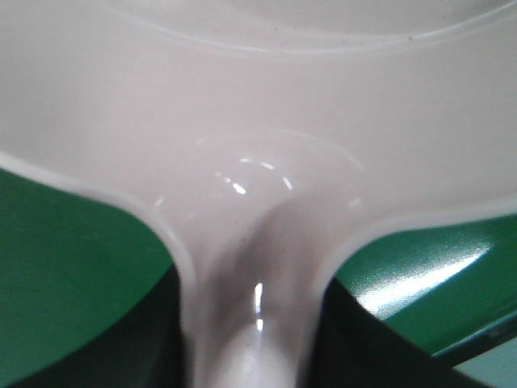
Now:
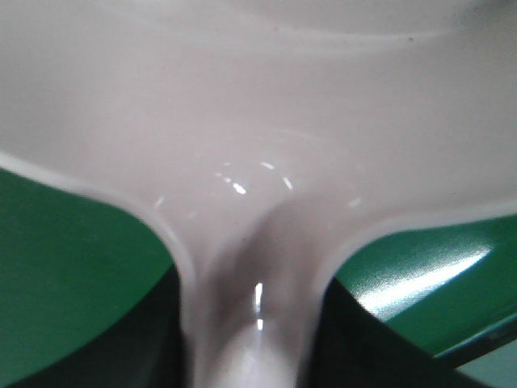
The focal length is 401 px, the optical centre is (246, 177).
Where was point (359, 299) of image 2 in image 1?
[359, 297]
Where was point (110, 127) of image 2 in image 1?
[112, 130]
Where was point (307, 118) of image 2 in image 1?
[308, 121]
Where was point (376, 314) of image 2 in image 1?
[375, 312]
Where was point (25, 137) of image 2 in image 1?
[28, 140]
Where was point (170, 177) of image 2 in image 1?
[172, 180]
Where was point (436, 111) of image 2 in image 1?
[437, 113]
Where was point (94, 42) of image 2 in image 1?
[97, 46]
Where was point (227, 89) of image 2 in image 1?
[228, 92]
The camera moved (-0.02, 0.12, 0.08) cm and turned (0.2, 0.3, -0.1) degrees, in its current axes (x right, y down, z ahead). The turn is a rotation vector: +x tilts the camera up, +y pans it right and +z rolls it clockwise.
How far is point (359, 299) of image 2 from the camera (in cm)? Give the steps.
Same point in image 1: (359, 297)
Lens distortion: small
With the camera's turn undone = (359, 297) rotated by (-0.2, -0.3, 0.1) degrees = (357, 299)
Parallax in x = 357 - 359 = -2 px, too small to triangulate
Estimated depth ~ 19.3 cm
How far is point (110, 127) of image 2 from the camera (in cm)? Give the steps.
Same point in image 1: (112, 130)
Lens distortion: small
With the camera's turn undone = (112, 130) rotated by (-0.2, -0.3, 0.1) degrees = (110, 131)
Parallax in y = 131 - 127 = 4 px, too small to triangulate
Estimated depth ~ 11.9 cm
